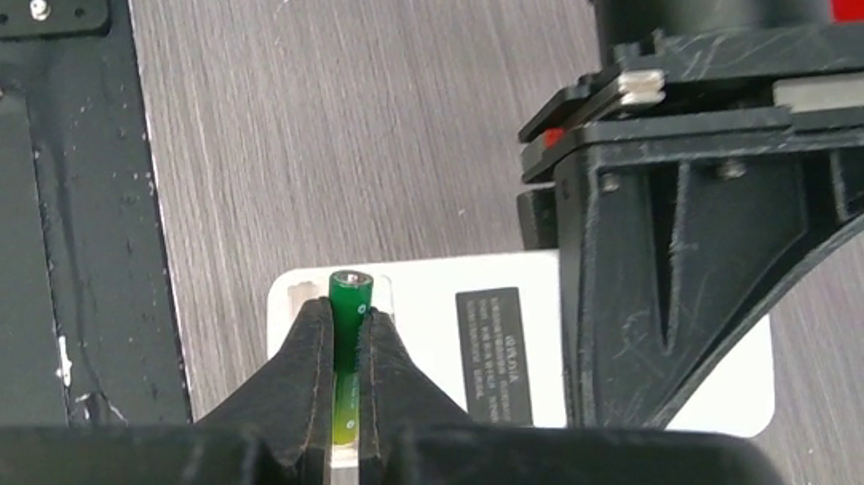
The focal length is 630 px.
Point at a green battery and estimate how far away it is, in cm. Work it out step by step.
Location: (348, 286)
Edge pixels: (351, 272), (351, 442)
Size in the image = 442 - 272 = 170 px
Real size ≈ 3.5 cm
Distance = focal length · real size / size in the image = 630 · 3.5 / 170 = 13.0 cm
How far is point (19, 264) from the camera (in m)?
0.325
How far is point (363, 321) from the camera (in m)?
0.128
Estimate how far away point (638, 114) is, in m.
0.144
